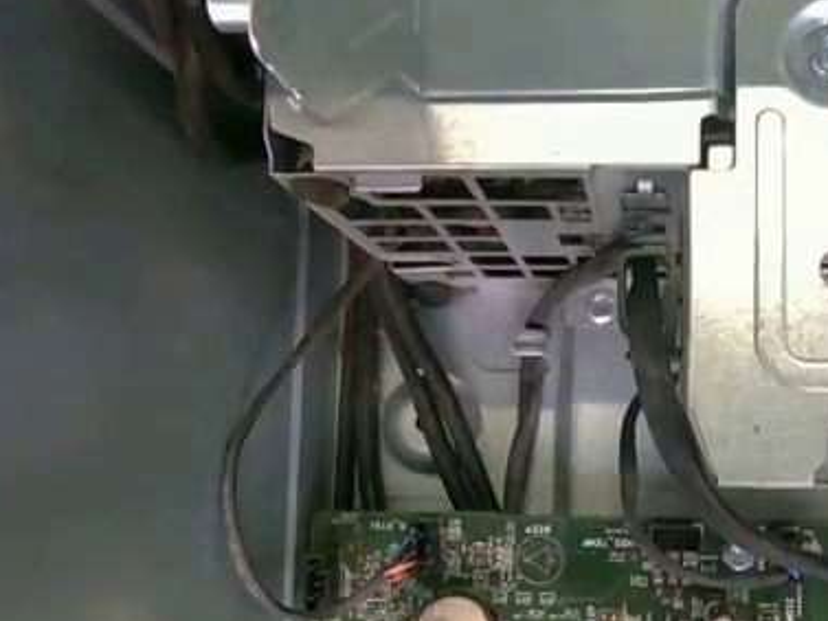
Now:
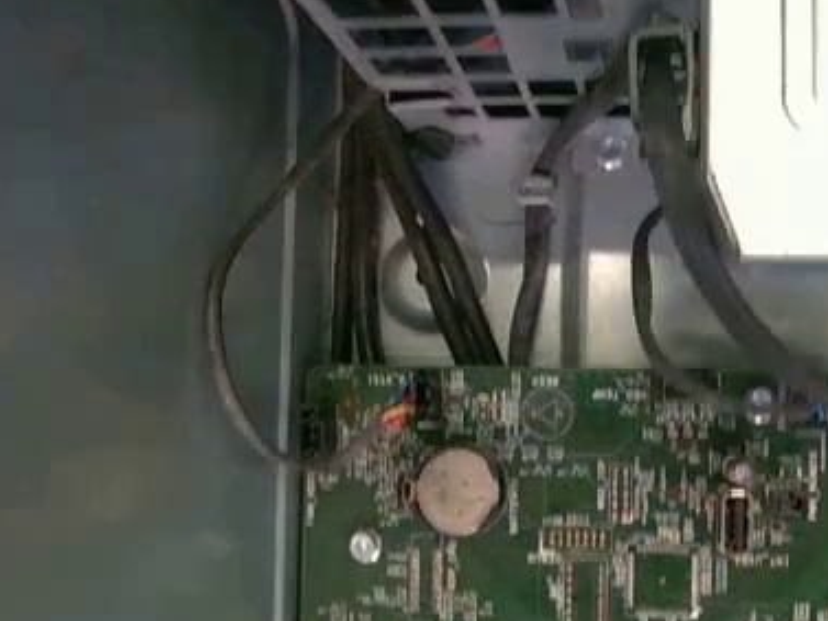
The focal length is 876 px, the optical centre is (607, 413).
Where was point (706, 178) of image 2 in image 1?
[686, 411]
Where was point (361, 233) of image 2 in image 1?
[363, 378]
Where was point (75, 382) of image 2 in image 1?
[108, 590]
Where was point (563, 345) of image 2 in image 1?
[555, 485]
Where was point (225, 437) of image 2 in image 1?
[237, 598]
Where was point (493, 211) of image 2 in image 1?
[488, 358]
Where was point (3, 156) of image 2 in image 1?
[52, 408]
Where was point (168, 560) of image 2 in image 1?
out of view
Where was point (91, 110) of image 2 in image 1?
[125, 337]
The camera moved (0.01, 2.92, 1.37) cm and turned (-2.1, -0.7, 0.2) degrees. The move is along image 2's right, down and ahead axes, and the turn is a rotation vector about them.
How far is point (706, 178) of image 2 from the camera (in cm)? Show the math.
Same point in image 1: (686, 411)
Lens distortion: small
Without the rotation = (686, 411) rotated by (2.1, 0.7, -0.2) degrees = (697, 379)
Disparity in y = 379 - 178 = 201 px
Pixels from centre = 379 - 413 = -34 px
Depth = (focal length * move down - pixels from centre * move ahead) / disparity = (876 * 2.92 - (-34) * 1.37) / 201 = (2557.92 - (-46.58)) / 201 = 2604.5 / 201 = 13.0 cm
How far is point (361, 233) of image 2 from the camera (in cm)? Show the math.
Same point in image 1: (363, 378)
Lens distortion: small
Without the rotation = (363, 378) rotated by (2.1, 0.7, -0.2) degrees = (374, 347)
Disparity in y = 347 - 233 = 114 px
Pixels from centre = 347 - 413 = -66 px
Depth = (focal length * move down - pixels from centre * move ahead) / disparity = (876 * 2.92 - (-66) * 1.37) / 114 = (2557.92 - (-90.42)) / 114 = 2648.34 / 114 = 23.2 cm
